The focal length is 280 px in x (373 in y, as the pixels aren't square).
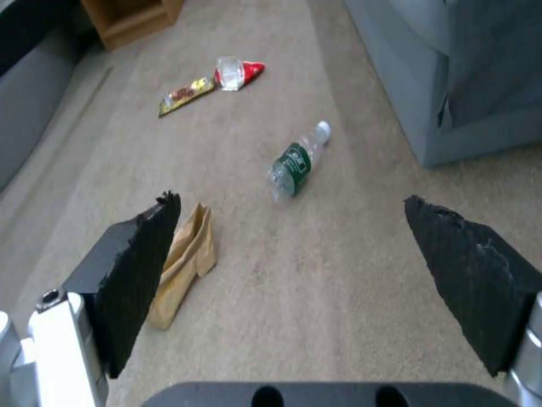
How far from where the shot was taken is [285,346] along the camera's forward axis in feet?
1.340

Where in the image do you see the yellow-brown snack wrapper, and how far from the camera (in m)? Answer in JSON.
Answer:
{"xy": [186, 95], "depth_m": 0.918}

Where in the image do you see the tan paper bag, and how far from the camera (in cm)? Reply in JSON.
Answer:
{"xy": [184, 256], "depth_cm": 49.4}

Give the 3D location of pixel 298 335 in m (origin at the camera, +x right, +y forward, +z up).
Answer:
(0.040, 0.411, -0.147)

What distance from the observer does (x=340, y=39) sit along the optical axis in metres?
0.864

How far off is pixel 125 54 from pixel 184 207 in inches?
43.11

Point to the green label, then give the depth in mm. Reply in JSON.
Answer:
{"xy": [293, 164], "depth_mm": 528}

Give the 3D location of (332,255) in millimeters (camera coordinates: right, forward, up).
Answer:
(102, 467, -64)

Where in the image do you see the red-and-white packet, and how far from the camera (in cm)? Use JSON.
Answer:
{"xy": [237, 71], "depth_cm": 86.0}

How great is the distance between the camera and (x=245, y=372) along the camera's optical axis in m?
0.404

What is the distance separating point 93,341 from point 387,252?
0.442m

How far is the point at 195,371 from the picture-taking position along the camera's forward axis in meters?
0.425

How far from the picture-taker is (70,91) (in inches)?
51.66

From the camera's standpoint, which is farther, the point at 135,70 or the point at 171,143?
the point at 135,70

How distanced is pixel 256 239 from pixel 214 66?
0.674 m

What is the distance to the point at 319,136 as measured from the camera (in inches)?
23.46

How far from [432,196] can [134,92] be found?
107.8 centimetres

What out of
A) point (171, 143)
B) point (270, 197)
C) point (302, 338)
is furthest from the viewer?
point (171, 143)

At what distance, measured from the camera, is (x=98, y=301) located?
0.064m

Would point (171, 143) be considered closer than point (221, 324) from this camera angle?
No

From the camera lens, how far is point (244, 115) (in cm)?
77.6
